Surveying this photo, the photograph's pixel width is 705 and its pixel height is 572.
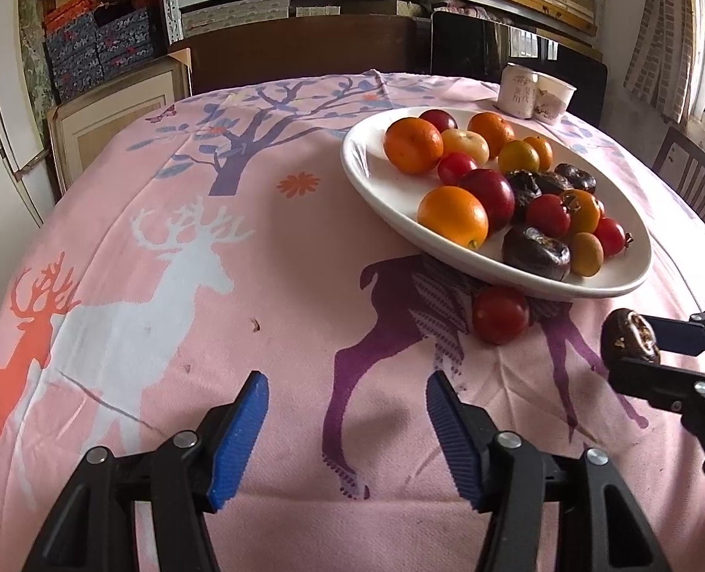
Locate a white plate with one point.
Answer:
[367, 165]

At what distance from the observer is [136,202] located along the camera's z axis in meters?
0.227

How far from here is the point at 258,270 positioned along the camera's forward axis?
0.179m

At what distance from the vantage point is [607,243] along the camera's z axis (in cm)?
17.5

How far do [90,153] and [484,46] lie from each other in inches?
110.50

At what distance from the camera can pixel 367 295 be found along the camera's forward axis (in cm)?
16.8

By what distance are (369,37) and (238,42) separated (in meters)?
0.466

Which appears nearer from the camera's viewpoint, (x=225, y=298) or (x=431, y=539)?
(x=431, y=539)

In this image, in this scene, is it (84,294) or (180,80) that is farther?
(180,80)

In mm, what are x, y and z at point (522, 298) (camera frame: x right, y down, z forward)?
(83, 5, 139)

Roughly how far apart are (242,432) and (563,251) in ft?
0.582

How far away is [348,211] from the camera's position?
21.5 cm

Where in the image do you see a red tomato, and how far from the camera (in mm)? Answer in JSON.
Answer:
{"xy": [500, 314], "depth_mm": 136}

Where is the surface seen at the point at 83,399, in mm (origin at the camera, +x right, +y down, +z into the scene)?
(-139, 57, 113)

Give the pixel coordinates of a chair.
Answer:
[699, 185]

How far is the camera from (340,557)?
3.30 inches

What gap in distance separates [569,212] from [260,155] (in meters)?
0.264

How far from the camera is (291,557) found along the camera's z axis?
8.3 cm

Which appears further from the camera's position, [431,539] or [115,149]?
[115,149]

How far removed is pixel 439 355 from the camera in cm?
14.4
